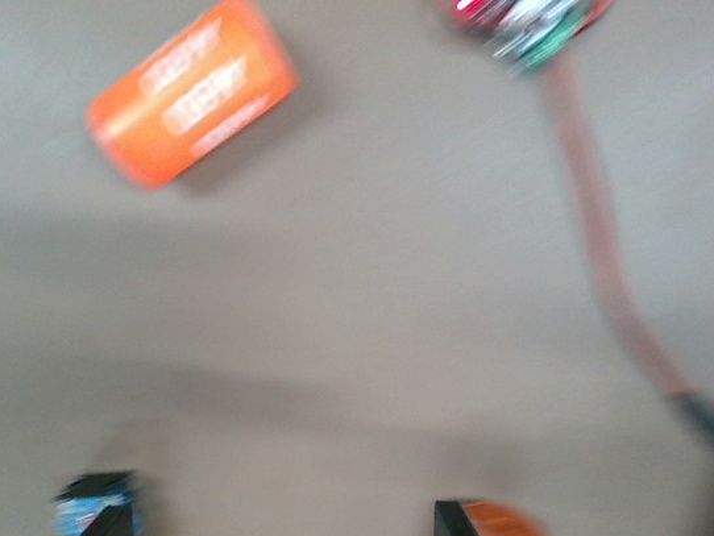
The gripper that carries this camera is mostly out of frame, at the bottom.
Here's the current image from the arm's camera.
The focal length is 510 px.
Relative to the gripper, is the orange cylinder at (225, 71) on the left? yes
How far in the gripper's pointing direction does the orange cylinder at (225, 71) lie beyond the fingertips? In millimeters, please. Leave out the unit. 63
